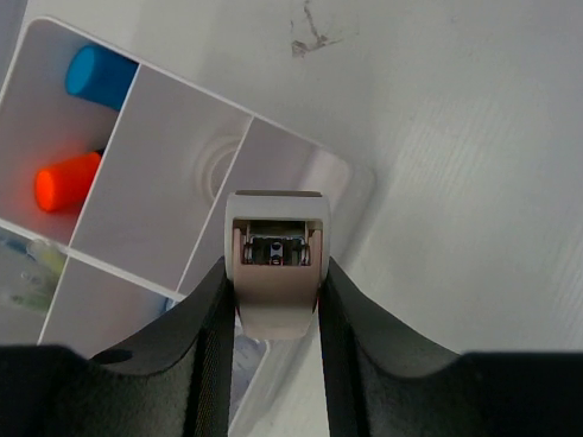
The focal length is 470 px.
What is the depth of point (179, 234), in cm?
26.4
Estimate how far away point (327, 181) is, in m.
0.289
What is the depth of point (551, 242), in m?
0.246
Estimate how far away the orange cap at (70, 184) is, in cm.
24.0
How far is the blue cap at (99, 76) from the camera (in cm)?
23.9
